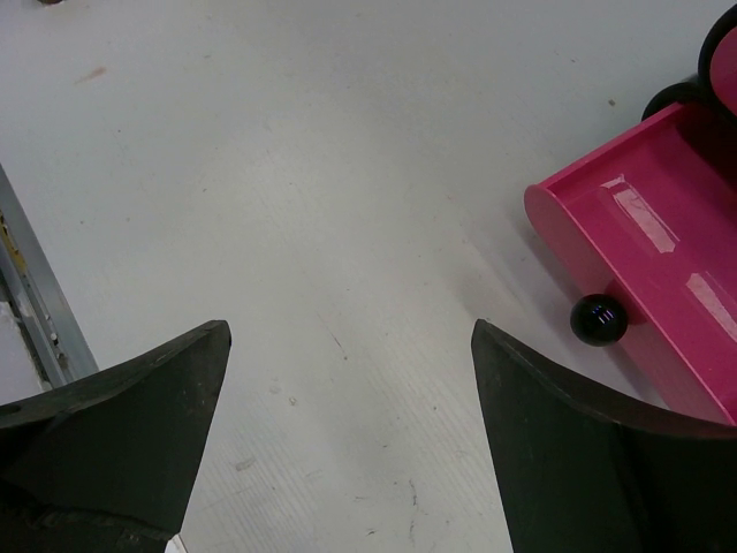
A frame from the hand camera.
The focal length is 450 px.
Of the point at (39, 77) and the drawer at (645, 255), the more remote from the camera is the point at (39, 77).
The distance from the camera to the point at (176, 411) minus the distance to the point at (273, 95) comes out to -11.7 inches.
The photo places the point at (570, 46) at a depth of 16.7 inches.
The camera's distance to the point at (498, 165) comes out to 15.1 inches.
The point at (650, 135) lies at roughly 11.3 inches from the camera.
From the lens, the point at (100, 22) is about 17.3 inches away.
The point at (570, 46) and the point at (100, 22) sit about 18.0 inches from each other.
